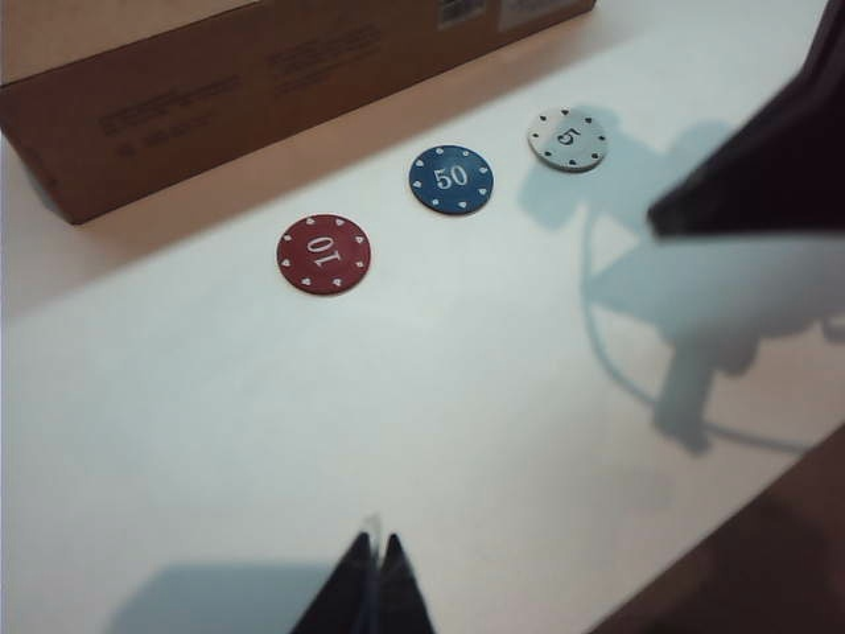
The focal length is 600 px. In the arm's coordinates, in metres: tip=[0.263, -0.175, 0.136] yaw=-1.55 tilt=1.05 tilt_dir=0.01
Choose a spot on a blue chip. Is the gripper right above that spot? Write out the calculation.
Blue chip: at (450, 178)
Where the gripper would land: (393, 623)
Offset right in the image ≈ 0.017 m
Offset up in the image ≈ 0.182 m
Image right, in the arm's axes = (cos(yaw), sin(yaw)) = (cos(-1.55), sin(-1.55)) = (0.021, -1.000)
Image up, in the arm's axes = (-sin(yaw), cos(yaw)) = (1.000, 0.021)
Move = offset right × image right + offset up × image up = 0.017 × (0.021, -1.000) + 0.182 × (1.000, 0.021) = (0.182, -0.013) m
New position = tip + move = (0.263, -0.175) + (0.182, -0.013) = (0.445, -0.188) m
Length of the move = √(0.182² + (-0.013)²) = 0.182 m
Lined up (within 0.02 m)? 0.182 ≥ 0.02, so no
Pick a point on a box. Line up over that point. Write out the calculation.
Box: at (112, 126)
Where the gripper would land: (393, 623)
Offset right in the image ≈ -0.113 m
Offset up in the image ≈ 0.161 m
Image right, in the arm's axes = (cos(yaw), sin(yaw)) = (cos(-1.55), sin(-1.55)) = (0.021, -1.000)
Image up, in the arm's axes = (-sin(yaw), cos(yaw)) = (1.000, 0.021)
Move = offset right × image right + offset up × image up = -0.113 × (0.021, -1.000) + 0.161 × (1.000, 0.021) = (0.159, 0.116) m
New position = tip + move = (0.263, -0.175) + (0.159, 0.116) = (0.422, -0.059) m
Length of the move = √(0.159² + 0.116²) = 0.197 m
Lined up to begin with (within 0.02 m)? 0.197 ≥ 0.02, so no
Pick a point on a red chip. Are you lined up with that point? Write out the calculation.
Red chip: at (324, 250)
Where the gripper would land: (393, 623)
Offset right in the image ≈ -0.036 m
Offset up in the image ≈ 0.138 m
Image right, in the arm's axes = (cos(yaw), sin(yaw)) = (cos(-1.55), sin(-1.55)) = (0.021, -1.000)
Image up, in the arm's axes = (-sin(yaw), cos(yaw)) = (1.000, 0.021)
Move = offset right × image right + offset up × image up = -0.036 × (0.021, -1.000) + 0.138 × (1.000, 0.021) = (0.137, 0.039) m
New position = tip + move = (0.263, -0.175) + (0.137, 0.039) = (0.400, -0.136) m
Length of the move = √(0.137² + 0.039²) = 0.142 m
Lined up (within 0.02 m)? 0.142 ≥ 0.02, so no
